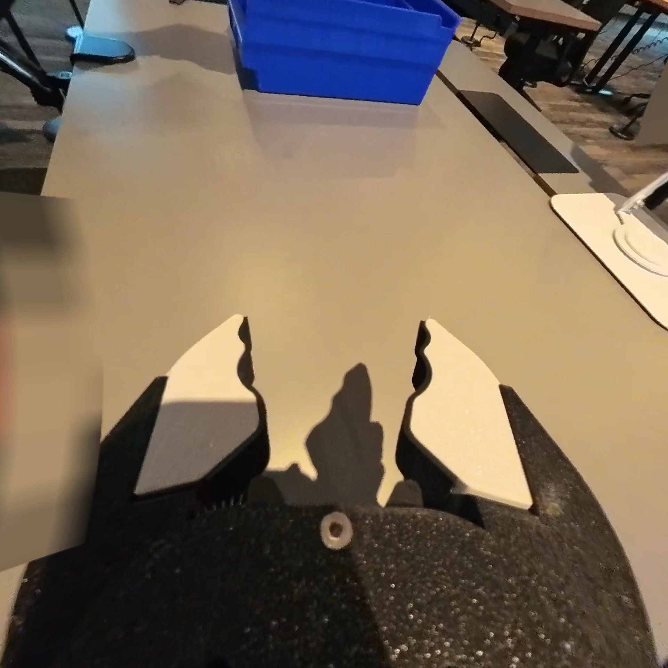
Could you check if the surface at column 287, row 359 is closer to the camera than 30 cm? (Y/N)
Y.

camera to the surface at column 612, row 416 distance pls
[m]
Estimated at 0.233 m.

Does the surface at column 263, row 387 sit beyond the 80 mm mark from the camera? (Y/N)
Y.

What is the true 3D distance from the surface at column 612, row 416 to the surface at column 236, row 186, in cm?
I get 40.4 cm.

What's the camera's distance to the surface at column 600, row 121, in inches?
About 116.1 in from the camera.

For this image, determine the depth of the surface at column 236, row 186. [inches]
It's about 11.4 in away.

